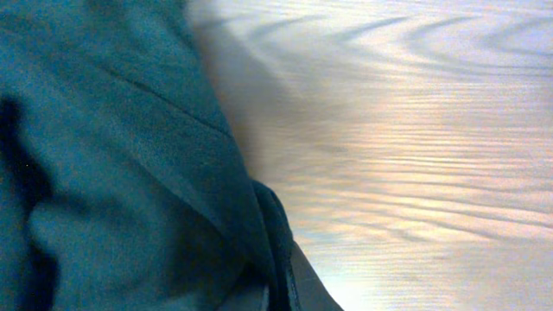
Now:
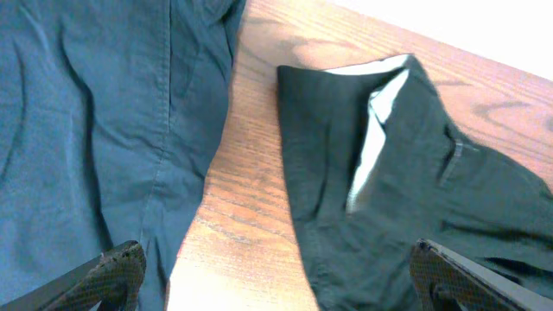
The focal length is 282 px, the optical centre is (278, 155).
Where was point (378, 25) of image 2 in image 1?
out of view
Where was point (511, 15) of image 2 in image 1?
out of view
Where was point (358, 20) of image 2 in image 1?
out of view
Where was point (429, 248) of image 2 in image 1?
on the gripper
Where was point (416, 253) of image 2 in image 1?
on the gripper
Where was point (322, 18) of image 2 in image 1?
out of view
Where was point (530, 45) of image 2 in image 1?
out of view
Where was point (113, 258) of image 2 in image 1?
on the gripper
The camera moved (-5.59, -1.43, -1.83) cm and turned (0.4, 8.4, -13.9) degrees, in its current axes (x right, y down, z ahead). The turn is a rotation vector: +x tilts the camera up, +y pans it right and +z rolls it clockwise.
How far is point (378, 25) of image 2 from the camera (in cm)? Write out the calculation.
Match in image 1: out of view, so can't triangulate
Depth ~ 41.7 cm
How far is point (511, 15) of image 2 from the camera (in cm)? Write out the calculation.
Match in image 1: out of view, so can't triangulate
Depth ~ 37.8 cm
